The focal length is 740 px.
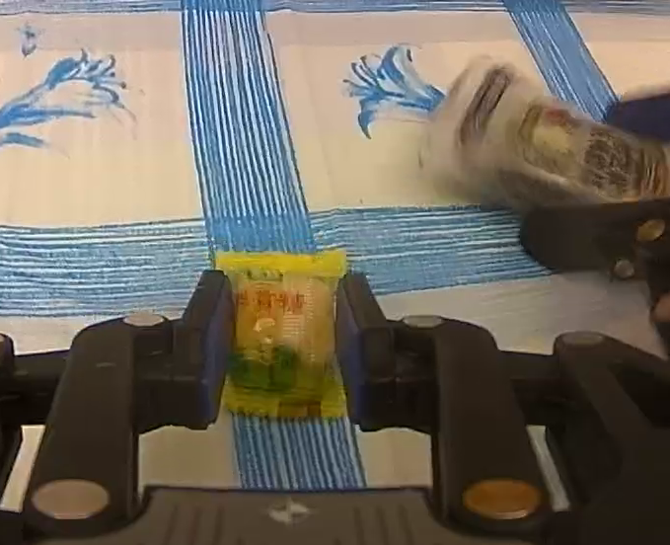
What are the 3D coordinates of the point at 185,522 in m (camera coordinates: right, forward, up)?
(-0.013, 0.063, -0.023)

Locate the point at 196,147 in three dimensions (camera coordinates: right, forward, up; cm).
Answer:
(-3.9, 20.3, 3.5)

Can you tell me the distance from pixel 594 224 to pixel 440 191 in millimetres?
50

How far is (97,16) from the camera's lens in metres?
0.22

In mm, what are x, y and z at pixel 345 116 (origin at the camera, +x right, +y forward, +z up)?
(3, 219, 47)

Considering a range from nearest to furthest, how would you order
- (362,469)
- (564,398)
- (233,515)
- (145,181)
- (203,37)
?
(233,515)
(564,398)
(362,469)
(145,181)
(203,37)

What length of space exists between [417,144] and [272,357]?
0.10 m

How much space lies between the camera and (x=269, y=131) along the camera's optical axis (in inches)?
8.29

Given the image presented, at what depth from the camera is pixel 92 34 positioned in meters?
0.22

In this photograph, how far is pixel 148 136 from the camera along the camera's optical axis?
0.663ft

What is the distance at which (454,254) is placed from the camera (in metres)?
0.20

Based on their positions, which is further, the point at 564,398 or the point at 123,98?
the point at 123,98

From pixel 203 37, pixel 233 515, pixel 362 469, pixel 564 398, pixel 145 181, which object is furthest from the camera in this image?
pixel 203 37

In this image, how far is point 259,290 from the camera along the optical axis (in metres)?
0.15

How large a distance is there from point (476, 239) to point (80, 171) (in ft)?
0.36

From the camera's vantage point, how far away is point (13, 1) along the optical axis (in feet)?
0.72

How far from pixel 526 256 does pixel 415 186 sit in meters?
0.04

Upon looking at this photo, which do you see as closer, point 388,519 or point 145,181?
point 388,519

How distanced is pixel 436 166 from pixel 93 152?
97mm

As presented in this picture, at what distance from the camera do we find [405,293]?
191 mm

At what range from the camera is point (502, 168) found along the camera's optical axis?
0.19m

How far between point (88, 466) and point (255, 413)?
0.10m

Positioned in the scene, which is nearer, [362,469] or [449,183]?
[362,469]
